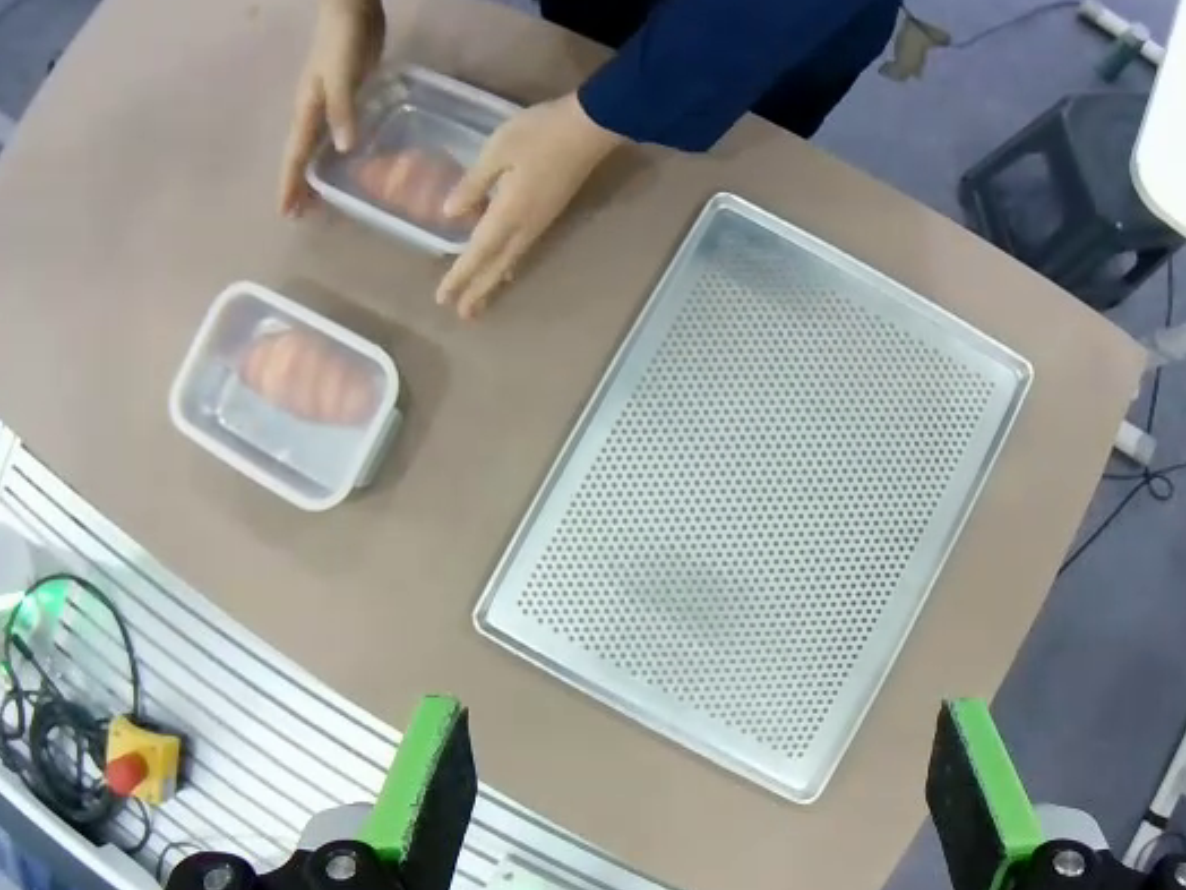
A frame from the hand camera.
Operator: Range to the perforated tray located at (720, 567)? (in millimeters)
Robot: I'd estimate 635 millimeters.
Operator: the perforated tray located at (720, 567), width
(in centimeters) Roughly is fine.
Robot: I'd estimate 31 centimeters.
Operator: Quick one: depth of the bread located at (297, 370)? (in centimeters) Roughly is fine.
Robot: The camera is 59 centimeters from the bread located at (297, 370).
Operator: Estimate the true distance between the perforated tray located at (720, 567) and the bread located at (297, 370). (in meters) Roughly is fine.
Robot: Just about 0.37 meters.
